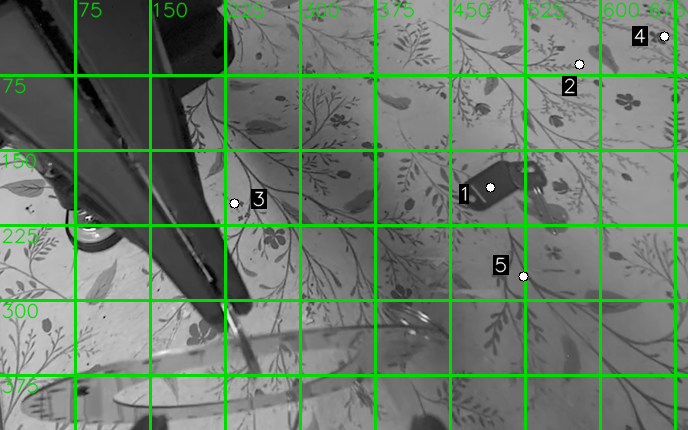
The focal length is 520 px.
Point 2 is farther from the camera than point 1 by 6.3 cm.
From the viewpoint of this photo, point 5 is 34.5 cm away.
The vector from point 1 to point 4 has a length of 22.2 cm.
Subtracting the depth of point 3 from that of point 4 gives 9.6 cm.
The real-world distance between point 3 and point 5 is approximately 19.1 cm.
